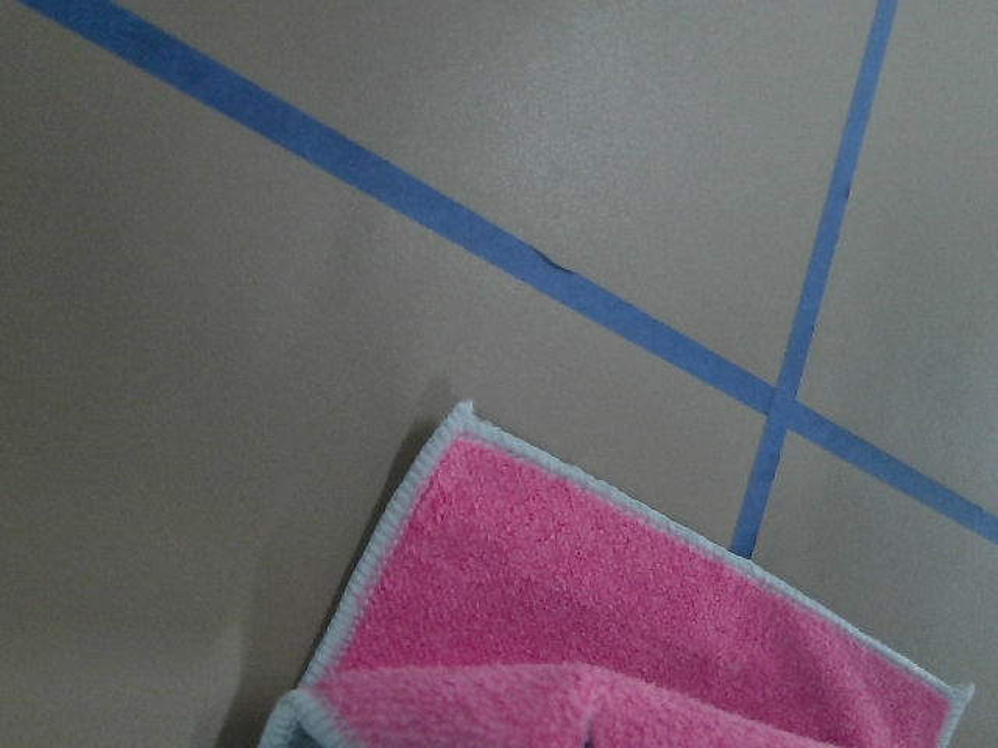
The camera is 17.2 centimeters above the table.
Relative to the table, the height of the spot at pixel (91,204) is 0.0 centimeters.
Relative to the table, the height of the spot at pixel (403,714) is 3.4 centimeters.
